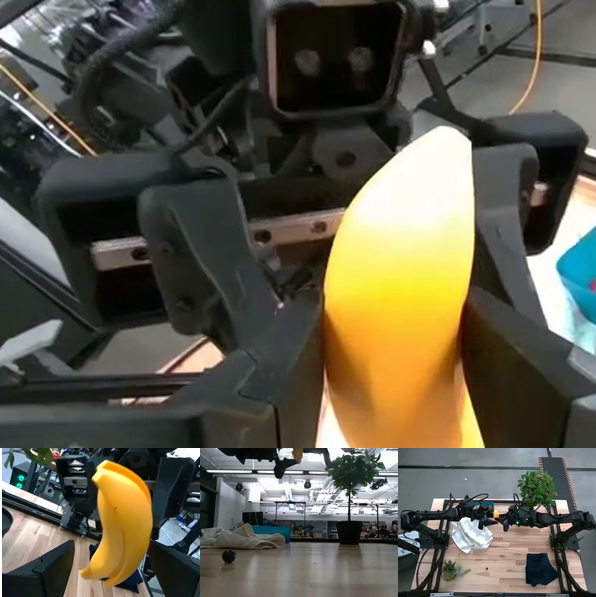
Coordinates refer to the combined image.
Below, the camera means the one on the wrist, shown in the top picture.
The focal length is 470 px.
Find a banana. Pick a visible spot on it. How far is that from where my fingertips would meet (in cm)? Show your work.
Where the fingertips would meet: pixel (399, 307), depth ~ 10.9 cm
Banana: pixel (398, 308), depth ~ 8.5 cm
Forward = object depth - fingertip depth = 8.5 - 10.9 = -2.4 cm
Right of the fingertips ~ -0.3 cm
Down from the fingertips ~ -0.4 cm
Distance = sqrt(forward**2 + right**2 + down**2) = sqrt((-2.4)**2 + (-0.3)**2 + (-0.4)**2) = 2.5 cm
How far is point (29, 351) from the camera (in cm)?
145.7
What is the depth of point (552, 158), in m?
0.180
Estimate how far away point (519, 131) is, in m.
0.166
